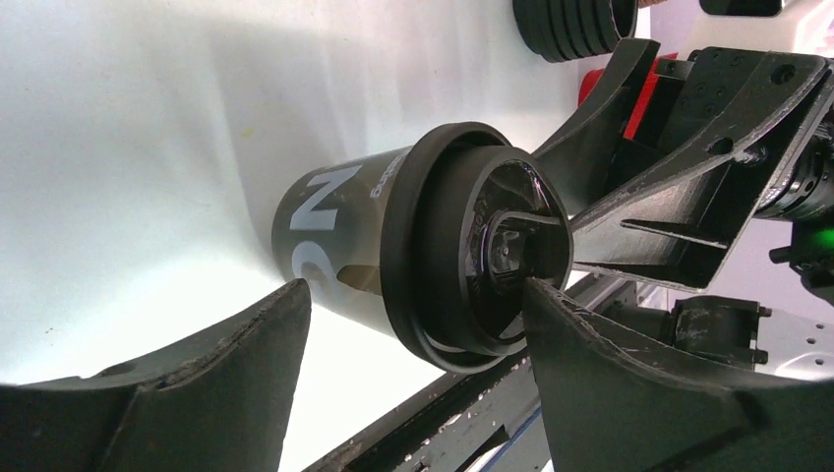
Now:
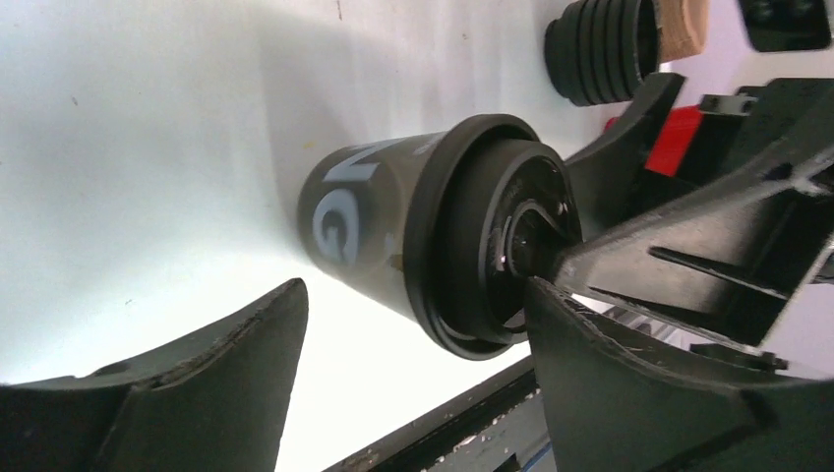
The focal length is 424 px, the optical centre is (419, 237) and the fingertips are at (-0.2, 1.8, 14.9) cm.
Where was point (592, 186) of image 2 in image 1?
[574, 166]
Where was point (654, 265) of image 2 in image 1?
[625, 235]
